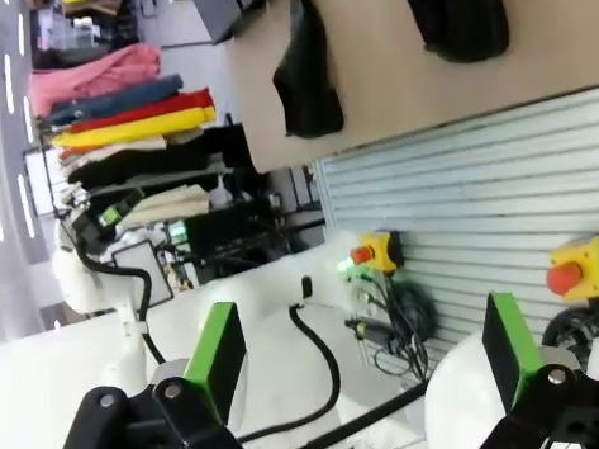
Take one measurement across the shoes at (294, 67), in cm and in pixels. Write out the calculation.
Physical size ≈ 9.0 cm
Edge pixels: (275, 71), (326, 61)
Apparent size = sqrt((326 - 275)^2 + (71 - 61)^2) = 52 px
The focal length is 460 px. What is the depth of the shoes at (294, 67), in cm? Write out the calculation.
Distance from the camera = focal length * physical size / apparent size = 460 * 9.0 / 52 = 79.6 cm
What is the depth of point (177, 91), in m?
2.07
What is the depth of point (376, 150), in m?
0.99
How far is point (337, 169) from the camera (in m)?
1.14
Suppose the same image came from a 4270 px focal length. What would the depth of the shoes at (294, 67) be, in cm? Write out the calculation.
Distance from the camera = focal length * physical size / apparent size = 4270 * 9.0 / 52 = 739.0 cm
